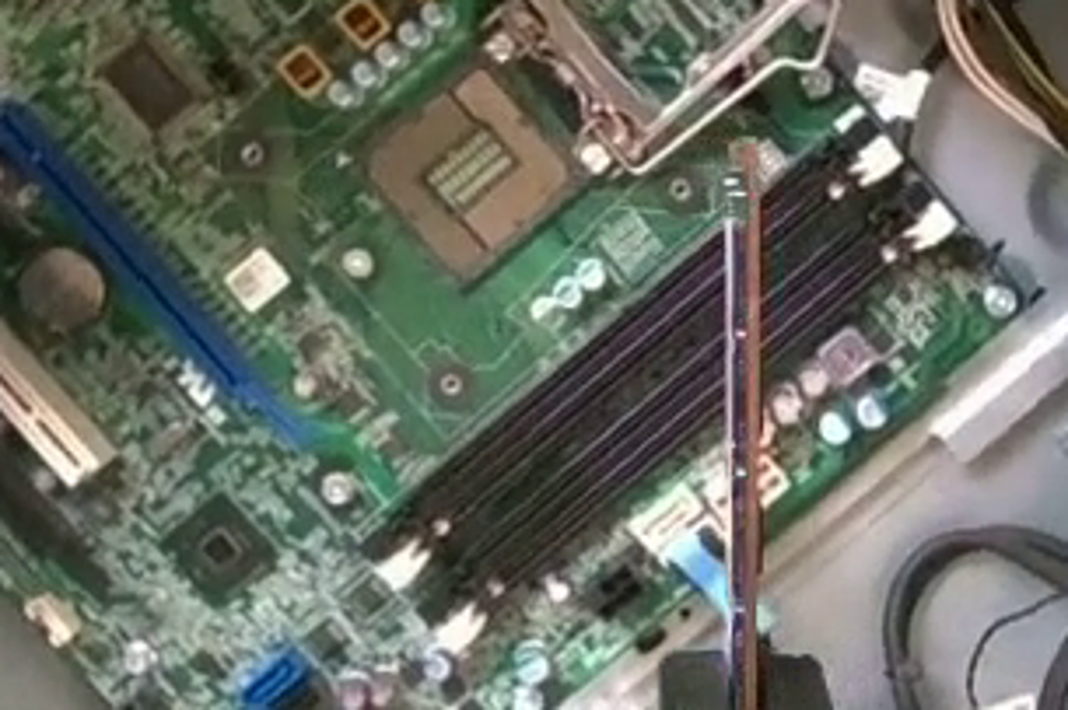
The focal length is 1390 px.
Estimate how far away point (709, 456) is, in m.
0.348
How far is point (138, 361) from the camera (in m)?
0.343
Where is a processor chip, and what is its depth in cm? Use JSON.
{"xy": [470, 169], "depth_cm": 34.1}
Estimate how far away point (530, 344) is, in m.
0.346
